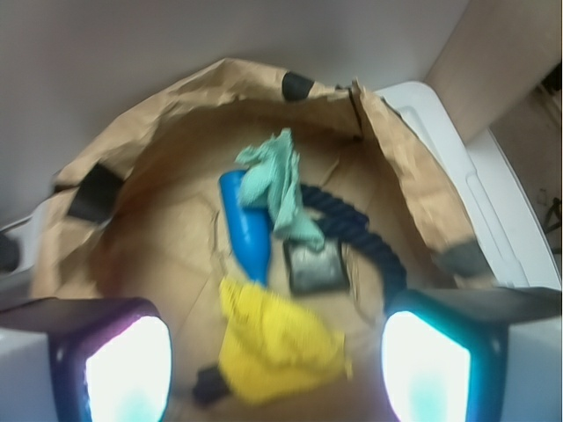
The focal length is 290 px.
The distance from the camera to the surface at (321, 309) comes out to 0.230 m.
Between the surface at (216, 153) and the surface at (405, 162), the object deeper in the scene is the surface at (216, 153).
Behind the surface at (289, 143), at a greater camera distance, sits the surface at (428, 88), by 0.067 m.
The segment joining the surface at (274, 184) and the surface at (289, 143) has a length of 0.029 m.
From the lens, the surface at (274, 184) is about 0.197 m away.
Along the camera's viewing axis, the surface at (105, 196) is 0.177 m out.
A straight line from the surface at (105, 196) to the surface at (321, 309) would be 0.176 m long.
